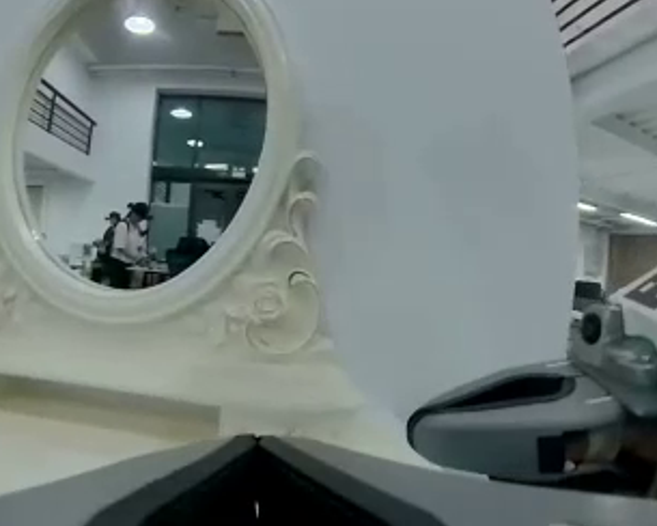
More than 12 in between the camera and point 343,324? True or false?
true
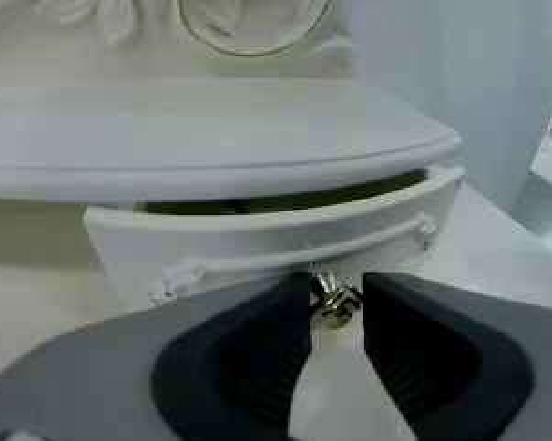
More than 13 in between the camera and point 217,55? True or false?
false
